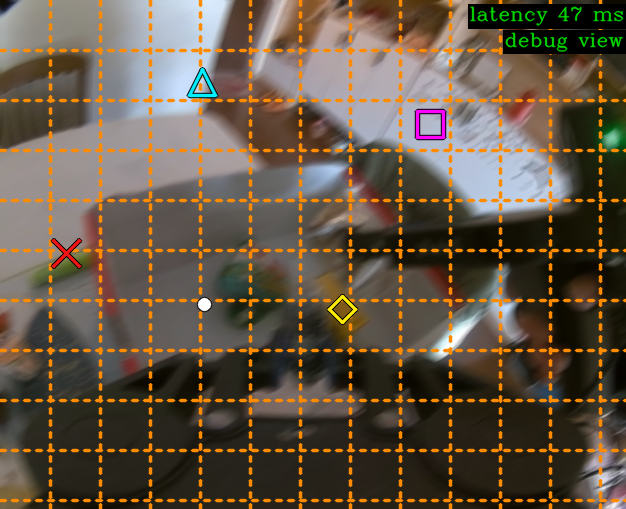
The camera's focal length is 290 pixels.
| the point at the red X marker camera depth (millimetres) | 229 |
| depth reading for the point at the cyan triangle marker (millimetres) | 958 |
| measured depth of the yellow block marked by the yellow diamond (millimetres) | 280 |
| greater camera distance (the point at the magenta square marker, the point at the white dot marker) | point at the magenta square marker |
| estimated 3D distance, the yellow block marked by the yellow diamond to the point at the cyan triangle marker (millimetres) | 1149 |
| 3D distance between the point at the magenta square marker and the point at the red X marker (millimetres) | 1748 |
